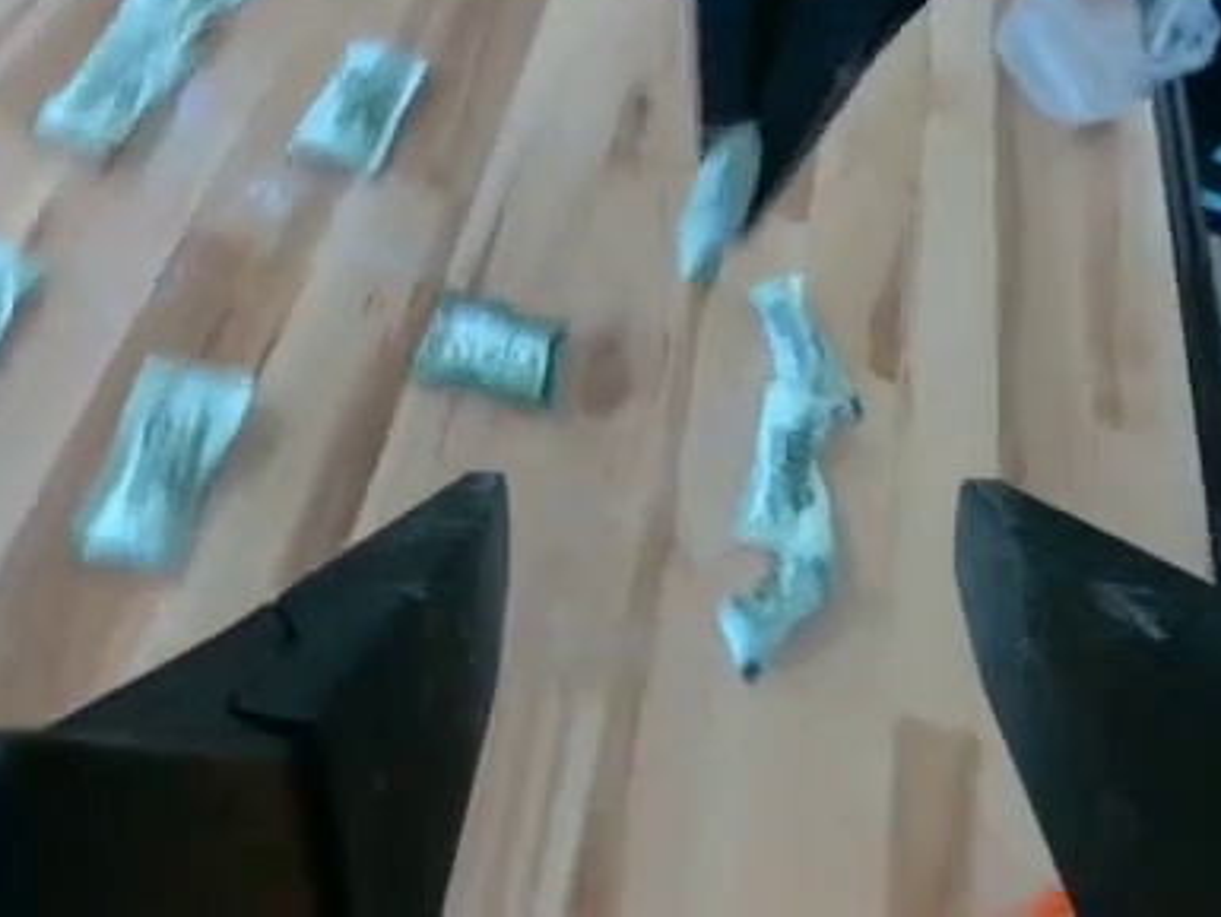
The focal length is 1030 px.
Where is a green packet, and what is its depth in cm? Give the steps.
Pixel: (489, 350)
Endpoints: (427, 335), (557, 364)
Size in the image = sqrt((557 - 427)^2 + (364 - 335)^2) = 133 px
Physical size: about 4.5 cm
Depth = focal length * physical size / size in the image = 1030 * 4.5 / 133 = 34.8 cm
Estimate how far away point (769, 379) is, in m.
0.38
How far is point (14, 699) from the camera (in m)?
0.27
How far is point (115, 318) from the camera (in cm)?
32.4
